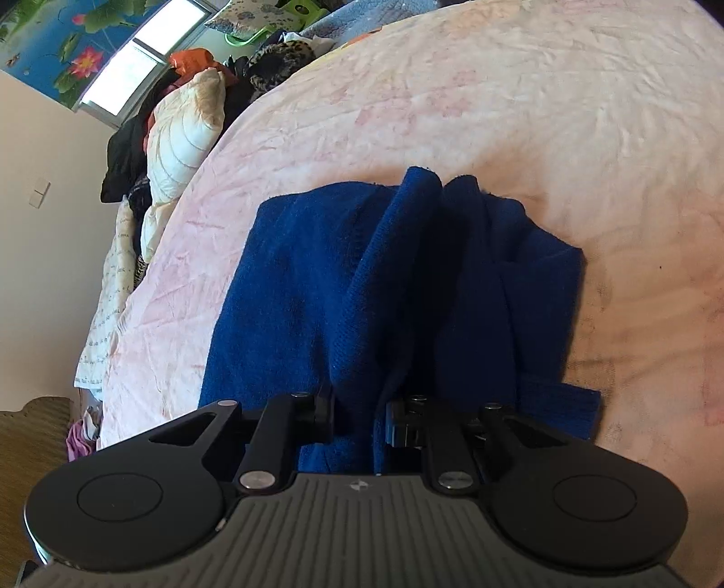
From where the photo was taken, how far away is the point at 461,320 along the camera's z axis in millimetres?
128

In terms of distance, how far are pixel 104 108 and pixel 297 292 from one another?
7.641 feet

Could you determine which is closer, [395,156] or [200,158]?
[395,156]

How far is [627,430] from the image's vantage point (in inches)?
3.79

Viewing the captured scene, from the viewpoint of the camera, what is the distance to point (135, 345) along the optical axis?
1.725 feet

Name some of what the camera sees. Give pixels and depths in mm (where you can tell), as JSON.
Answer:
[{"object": "cream pillow", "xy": [185, 135], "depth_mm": 602}, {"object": "window", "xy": [135, 58]}]

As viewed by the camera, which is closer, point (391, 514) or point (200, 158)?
point (391, 514)

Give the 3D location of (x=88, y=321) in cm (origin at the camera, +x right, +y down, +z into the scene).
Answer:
(-176.4, 12.0, 167.9)

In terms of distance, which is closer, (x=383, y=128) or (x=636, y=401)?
(x=636, y=401)

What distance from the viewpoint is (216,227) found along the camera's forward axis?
429 millimetres

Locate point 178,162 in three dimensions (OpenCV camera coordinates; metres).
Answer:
(-0.412, -0.321, 0.643)

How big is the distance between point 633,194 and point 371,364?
153mm

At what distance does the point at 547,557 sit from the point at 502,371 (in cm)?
8.6

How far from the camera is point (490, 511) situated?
0.048 metres

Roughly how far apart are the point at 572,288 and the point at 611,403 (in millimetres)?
53

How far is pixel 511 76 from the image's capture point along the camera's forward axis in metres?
0.196

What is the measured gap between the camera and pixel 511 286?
0.453 feet

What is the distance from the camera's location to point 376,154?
0.262m
